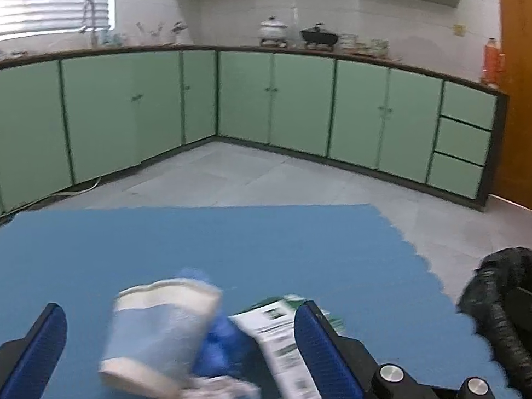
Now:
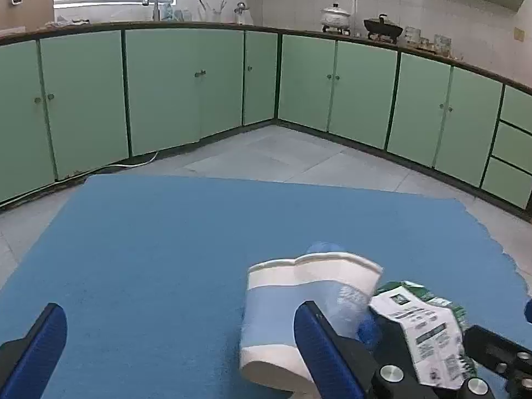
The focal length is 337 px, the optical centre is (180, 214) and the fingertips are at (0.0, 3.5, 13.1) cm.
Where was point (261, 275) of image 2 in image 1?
[123, 301]
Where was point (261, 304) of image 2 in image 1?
[118, 324]
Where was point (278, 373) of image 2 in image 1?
[125, 381]
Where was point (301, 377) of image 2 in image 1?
[144, 384]
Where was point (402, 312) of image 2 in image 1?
[269, 326]
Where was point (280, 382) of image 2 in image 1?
[133, 389]
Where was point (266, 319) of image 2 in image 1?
[119, 337]
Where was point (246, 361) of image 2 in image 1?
[99, 371]
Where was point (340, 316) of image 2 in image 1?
[175, 334]
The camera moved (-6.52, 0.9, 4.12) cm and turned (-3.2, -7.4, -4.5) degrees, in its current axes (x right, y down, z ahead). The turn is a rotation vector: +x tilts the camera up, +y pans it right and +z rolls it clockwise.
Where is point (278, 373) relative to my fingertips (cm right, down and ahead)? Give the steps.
Match in image 1: (125, 381)
Lens distortion: too large to triangulate
Depth by eye ≈ 14.7 cm
Right of the camera ≈ 4.8 cm
Down from the camera ≈ 7.8 cm
Offset = (right, down, depth) − fingertips = (4.8, 7.8, 14.7) − (0.0, 3.5, 13.1) = (4.8, 4.3, 1.6) cm
Between the fingers? no
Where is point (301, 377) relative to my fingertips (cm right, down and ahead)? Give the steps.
Match in image 1: (144, 384)
Lens distortion: too large to triangulate
Depth by eye ≈ 13.9 cm
Right of the camera ≈ 5.8 cm
Down from the camera ≈ 7.8 cm
Offset = (right, down, depth) − fingertips = (5.8, 7.8, 13.9) − (0.0, 3.5, 13.1) = (5.8, 4.3, 0.8) cm
Between the fingers? no
